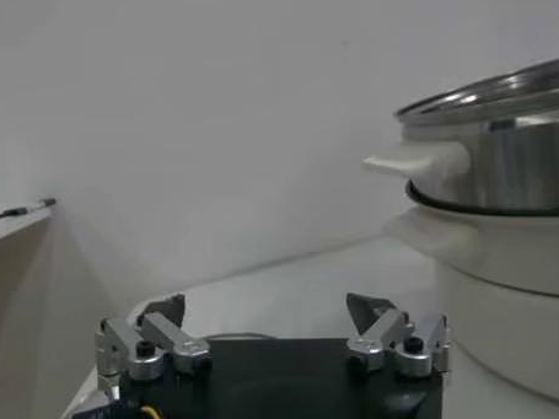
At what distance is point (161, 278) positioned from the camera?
71.5 cm

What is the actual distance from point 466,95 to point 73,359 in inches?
31.00

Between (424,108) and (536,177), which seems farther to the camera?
(424,108)

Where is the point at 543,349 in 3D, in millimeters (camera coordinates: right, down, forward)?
(175, 93, 283)

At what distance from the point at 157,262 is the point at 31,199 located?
24.6cm

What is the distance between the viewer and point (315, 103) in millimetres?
653

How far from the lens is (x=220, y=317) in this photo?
1.837ft

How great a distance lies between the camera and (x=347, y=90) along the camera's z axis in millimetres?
650

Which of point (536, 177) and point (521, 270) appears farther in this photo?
point (521, 270)

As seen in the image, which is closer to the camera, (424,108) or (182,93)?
(424,108)

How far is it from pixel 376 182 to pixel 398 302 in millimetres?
253

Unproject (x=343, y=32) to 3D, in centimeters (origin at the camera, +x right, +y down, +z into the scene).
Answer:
(9.7, -27.2, 62.8)

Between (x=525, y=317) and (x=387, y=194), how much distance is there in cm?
42.1

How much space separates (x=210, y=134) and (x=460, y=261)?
0.455 m

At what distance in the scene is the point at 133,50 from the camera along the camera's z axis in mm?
619

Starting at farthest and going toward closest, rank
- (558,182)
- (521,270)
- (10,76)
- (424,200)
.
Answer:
(10,76) > (424,200) > (521,270) > (558,182)

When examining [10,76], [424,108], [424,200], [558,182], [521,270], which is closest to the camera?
[558,182]

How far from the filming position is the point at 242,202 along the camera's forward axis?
0.687 metres

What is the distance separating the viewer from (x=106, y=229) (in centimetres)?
68.8

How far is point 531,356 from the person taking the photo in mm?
291

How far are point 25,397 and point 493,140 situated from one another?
3.007 feet

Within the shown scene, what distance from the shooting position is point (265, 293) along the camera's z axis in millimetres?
600

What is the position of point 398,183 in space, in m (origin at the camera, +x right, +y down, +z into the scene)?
(0.196, -0.043, 0.690)
